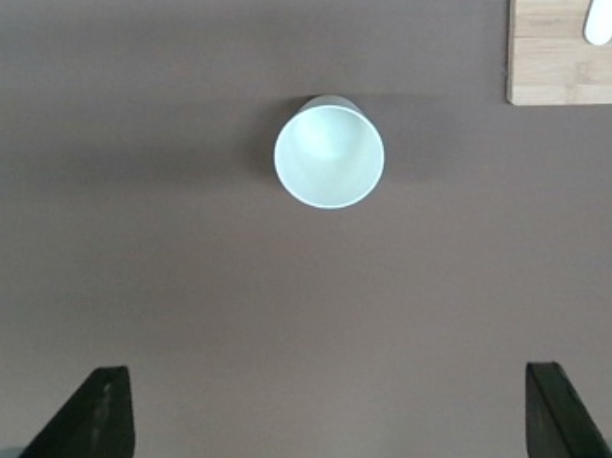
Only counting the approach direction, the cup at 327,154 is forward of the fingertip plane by 37 cm.
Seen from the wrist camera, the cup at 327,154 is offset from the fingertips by 2 cm to the left.
